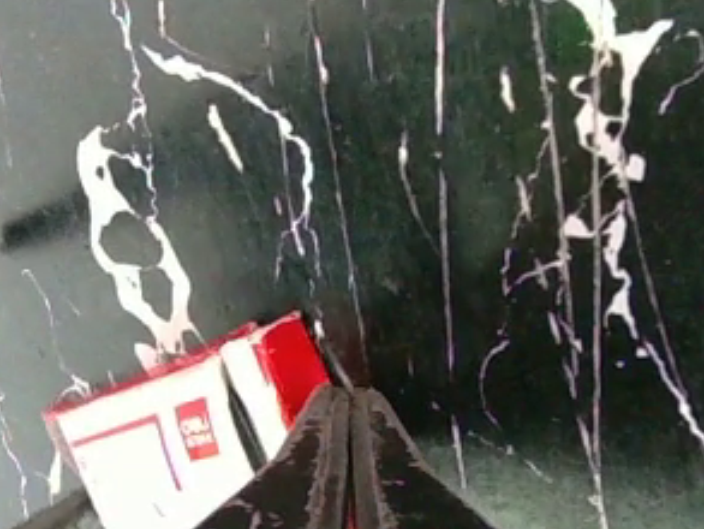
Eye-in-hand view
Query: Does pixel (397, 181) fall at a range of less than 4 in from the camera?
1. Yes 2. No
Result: 2
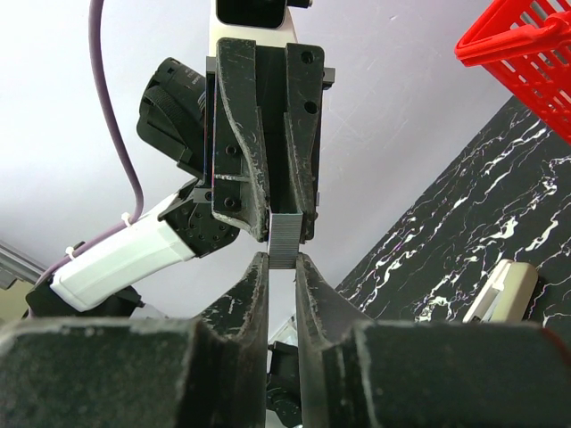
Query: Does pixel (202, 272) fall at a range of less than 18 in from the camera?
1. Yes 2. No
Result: 2
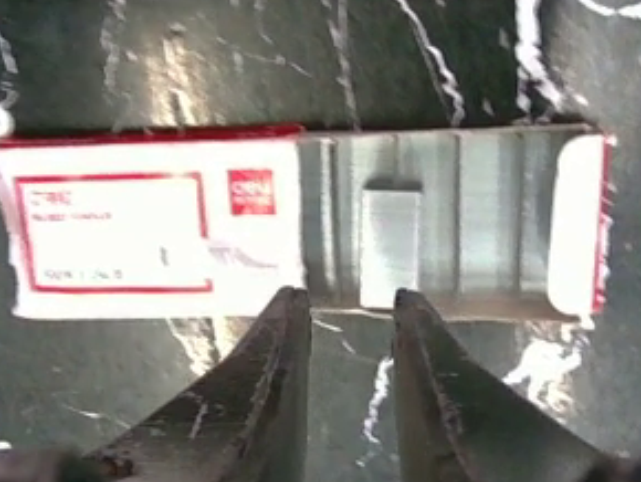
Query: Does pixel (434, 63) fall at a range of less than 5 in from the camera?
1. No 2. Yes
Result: 1
